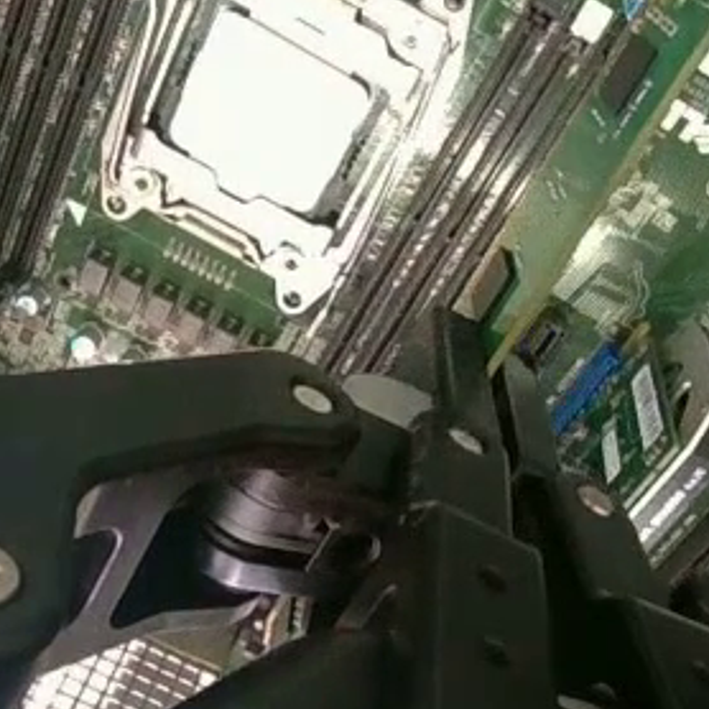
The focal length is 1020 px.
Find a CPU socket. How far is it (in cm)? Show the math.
Location: (286, 90)
Edges: (148, 17), (408, 162)
Size in the image = √((408 - 148)² + (162 - 17)²) = 298 px
Actual size ≈ 7.5 cm
Depth = focal length × actual size / size in the image = 1020 × 7.5 / 298 = 25.7 cm
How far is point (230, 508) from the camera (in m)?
0.115
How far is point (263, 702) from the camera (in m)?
0.078
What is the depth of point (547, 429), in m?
0.152
